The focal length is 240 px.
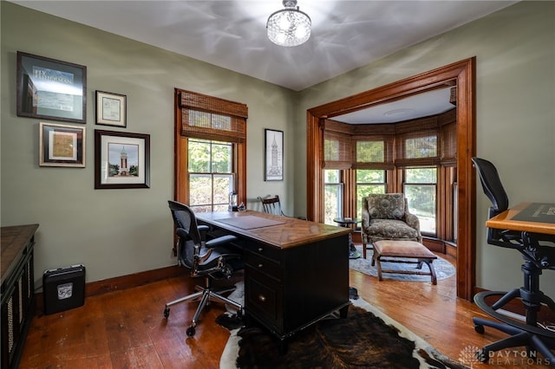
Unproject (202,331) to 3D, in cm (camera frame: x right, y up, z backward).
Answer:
(-60, -117, -193)

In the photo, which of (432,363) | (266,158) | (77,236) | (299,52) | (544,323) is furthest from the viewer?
(266,158)

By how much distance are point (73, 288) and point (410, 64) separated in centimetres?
424

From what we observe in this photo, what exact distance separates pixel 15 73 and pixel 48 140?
0.62 meters

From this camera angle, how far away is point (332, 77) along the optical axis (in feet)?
12.0

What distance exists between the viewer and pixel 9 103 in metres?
2.14

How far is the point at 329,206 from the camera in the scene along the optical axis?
5.05 m

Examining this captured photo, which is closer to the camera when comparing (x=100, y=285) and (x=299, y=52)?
(x=100, y=285)

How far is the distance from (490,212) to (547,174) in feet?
2.63

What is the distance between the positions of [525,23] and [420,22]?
825mm

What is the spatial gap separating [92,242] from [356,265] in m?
3.28

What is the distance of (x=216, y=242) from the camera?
1947mm

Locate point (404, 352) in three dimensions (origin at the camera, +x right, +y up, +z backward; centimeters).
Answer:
(88, -116, -168)

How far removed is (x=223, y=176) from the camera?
11.5 ft

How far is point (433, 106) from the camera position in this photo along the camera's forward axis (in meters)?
4.09

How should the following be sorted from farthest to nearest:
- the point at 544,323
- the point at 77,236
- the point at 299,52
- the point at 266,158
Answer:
the point at 266,158, the point at 299,52, the point at 77,236, the point at 544,323

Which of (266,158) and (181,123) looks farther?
(266,158)

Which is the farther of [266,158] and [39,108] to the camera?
[266,158]

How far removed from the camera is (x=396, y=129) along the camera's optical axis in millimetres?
5035

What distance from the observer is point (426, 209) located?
15.3 feet

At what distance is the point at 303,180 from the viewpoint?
4188 millimetres

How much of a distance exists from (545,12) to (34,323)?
4.99 m

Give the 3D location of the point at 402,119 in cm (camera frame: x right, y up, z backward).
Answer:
(252, 130, -486)
